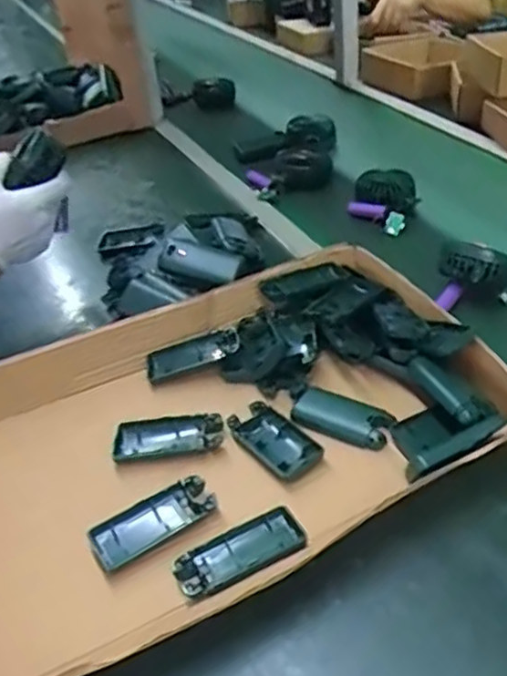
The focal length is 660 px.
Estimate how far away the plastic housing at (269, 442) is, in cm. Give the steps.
Edge pixels: (231, 414), (303, 475)
True size ≈ 8.3 cm
Apparent size = √((303 − 231)² + (475 − 414)²) = 94 px
Distance from the camera = focal length × true size / apparent size = 660 × 8.3 / 94 = 58.3 cm
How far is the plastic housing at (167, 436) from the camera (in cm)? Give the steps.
Edge pixels: (113, 444), (223, 429)
True size ≈ 10.0 cm
Apparent size = √((223 − 113)² + (444 − 429)²) = 111 px
Distance from the camera = focal length × true size / apparent size = 660 × 10.0 / 111 = 59.5 cm
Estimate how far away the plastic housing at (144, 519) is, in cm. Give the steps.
Edge pixels: (96, 559), (213, 493)
True size ≈ 10.6 cm
Apparent size = √((213 − 96)² + (559 − 493)²) = 134 px
Distance from the camera = focal length × true size / apparent size = 660 × 10.6 / 134 = 52.2 cm
